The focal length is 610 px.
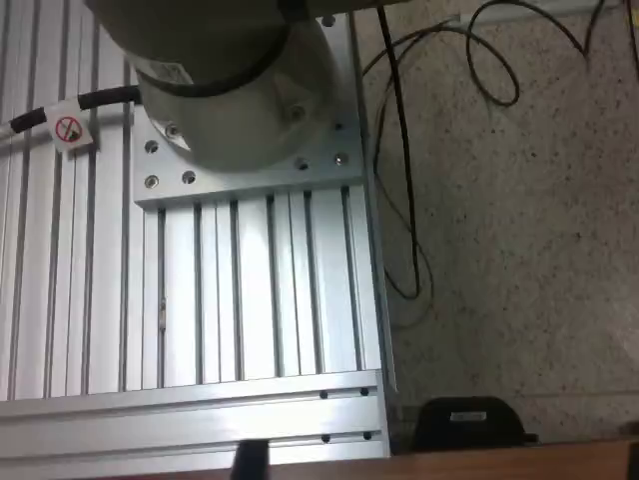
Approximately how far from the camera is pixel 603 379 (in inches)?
44.76

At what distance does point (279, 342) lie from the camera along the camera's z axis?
1.506ft

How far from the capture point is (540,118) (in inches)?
50.37

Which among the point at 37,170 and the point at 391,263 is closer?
the point at 37,170

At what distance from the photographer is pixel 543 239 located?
1215 millimetres

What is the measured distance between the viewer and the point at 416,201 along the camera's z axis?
1274 millimetres

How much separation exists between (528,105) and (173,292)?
1037 mm

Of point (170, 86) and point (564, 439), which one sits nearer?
point (170, 86)

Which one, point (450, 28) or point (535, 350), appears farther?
point (450, 28)

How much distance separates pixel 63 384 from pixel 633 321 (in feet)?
3.42

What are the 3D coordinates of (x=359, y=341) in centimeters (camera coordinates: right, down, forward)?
(3.1, 7.3, 45.0)

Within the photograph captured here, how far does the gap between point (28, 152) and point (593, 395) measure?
1.03m

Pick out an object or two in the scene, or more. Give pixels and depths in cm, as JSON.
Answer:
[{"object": "ribbed metal mount", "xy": [250, 300], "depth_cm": 46.6}]

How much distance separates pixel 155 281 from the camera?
481 millimetres

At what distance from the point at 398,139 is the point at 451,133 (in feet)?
0.37

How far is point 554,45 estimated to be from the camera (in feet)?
4.32

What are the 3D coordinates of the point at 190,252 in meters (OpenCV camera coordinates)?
(-0.101, 0.008, 0.483)

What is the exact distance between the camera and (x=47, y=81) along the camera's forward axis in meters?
0.55
